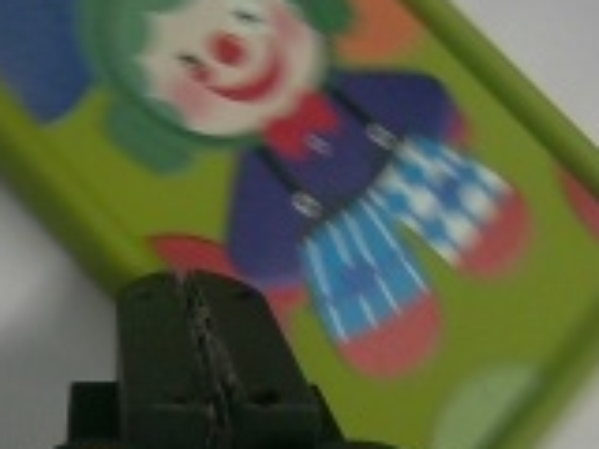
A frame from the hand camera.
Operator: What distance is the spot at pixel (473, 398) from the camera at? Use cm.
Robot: 13.5 centimeters
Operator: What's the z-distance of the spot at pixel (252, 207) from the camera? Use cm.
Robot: 11.4 centimeters
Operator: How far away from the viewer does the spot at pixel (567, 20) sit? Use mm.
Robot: 173 millimeters
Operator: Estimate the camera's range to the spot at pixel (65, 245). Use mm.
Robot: 112 millimeters
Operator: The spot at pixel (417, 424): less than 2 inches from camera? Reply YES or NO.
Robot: NO
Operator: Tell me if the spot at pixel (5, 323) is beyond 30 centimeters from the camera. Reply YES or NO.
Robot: NO
